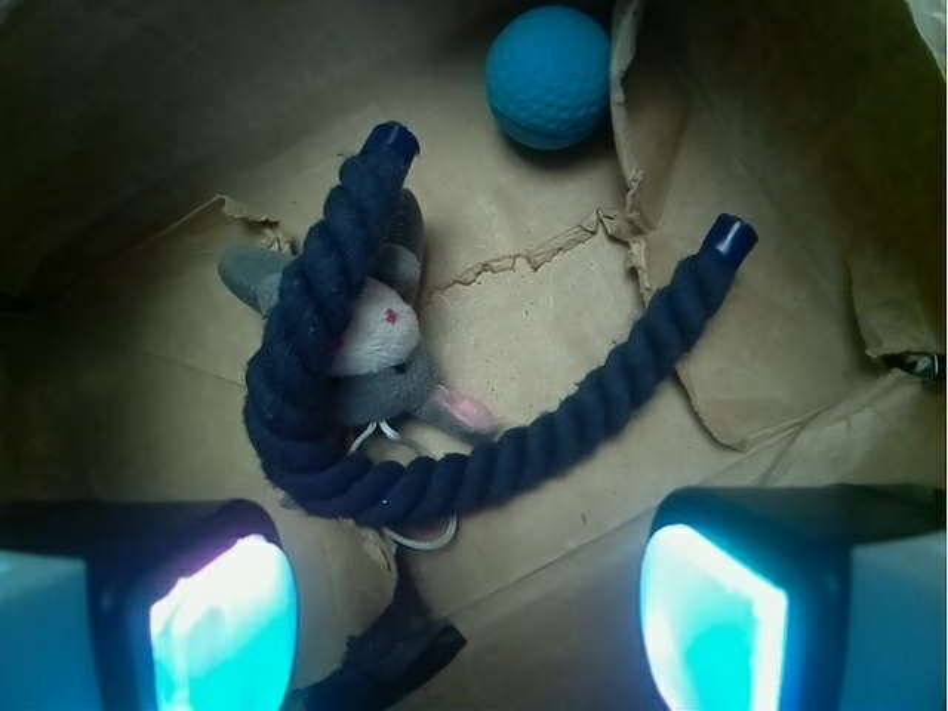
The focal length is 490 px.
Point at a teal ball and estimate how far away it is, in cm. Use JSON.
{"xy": [548, 62], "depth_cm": 12.9}
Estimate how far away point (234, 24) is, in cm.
13.7
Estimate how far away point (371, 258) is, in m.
0.108
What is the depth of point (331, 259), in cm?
10.3
